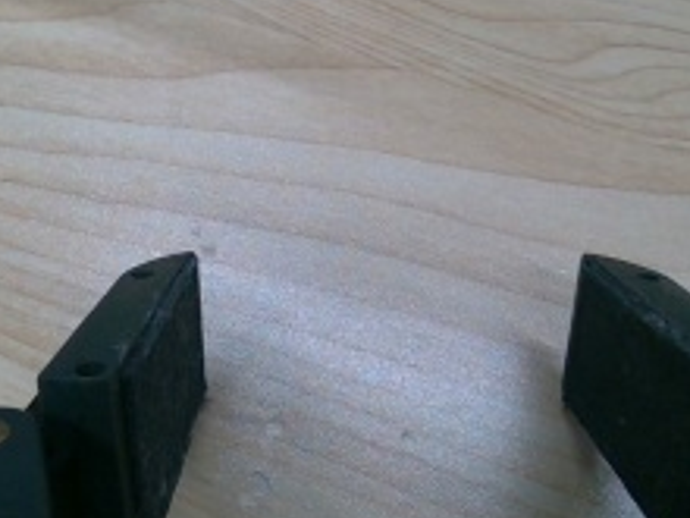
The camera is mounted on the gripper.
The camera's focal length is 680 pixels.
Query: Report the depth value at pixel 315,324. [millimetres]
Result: 113 mm
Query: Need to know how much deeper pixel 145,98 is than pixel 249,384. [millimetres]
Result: 31 mm
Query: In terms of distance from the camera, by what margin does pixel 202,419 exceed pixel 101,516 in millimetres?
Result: 38 mm
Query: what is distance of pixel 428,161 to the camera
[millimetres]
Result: 131 mm
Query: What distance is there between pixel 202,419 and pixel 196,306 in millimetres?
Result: 23 mm
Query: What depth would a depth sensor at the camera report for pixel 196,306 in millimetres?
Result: 91 mm
